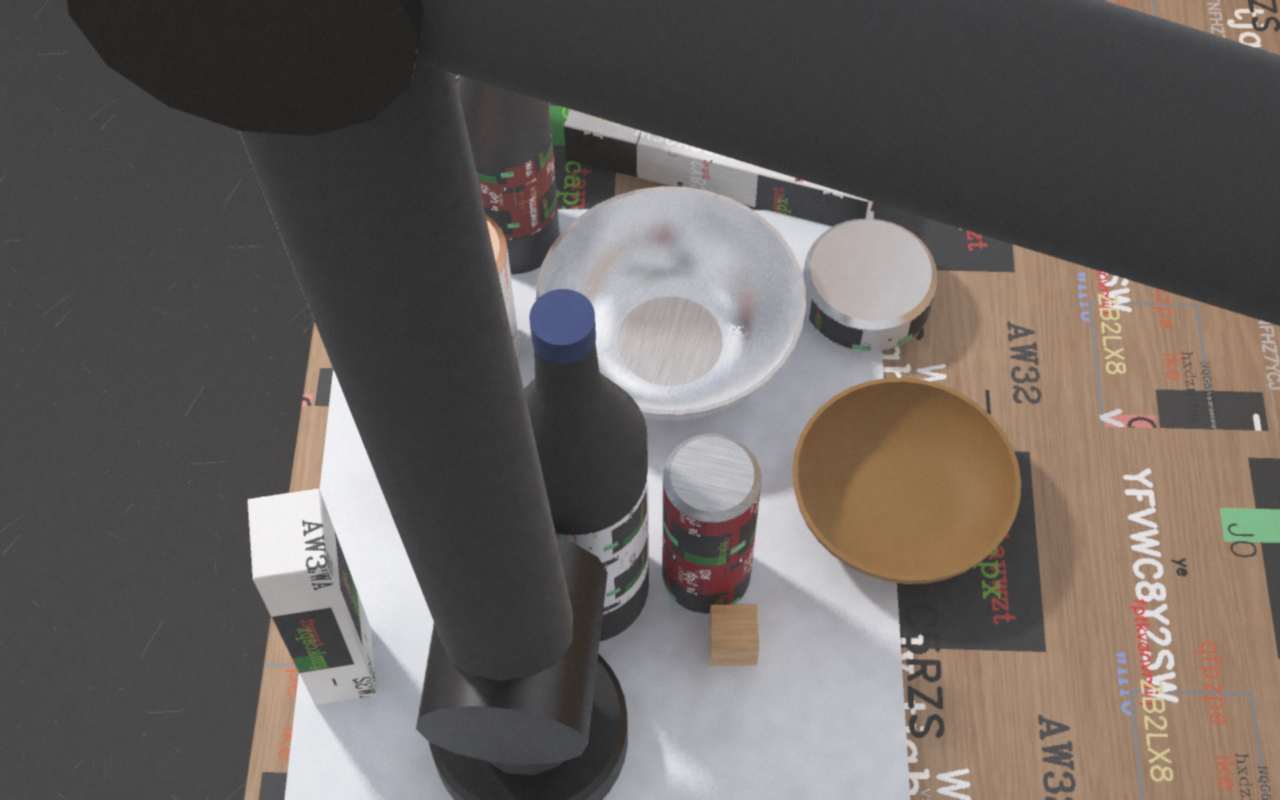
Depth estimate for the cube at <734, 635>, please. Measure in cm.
101.8

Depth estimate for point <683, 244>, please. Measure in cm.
115.8

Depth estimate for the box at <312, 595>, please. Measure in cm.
89.8

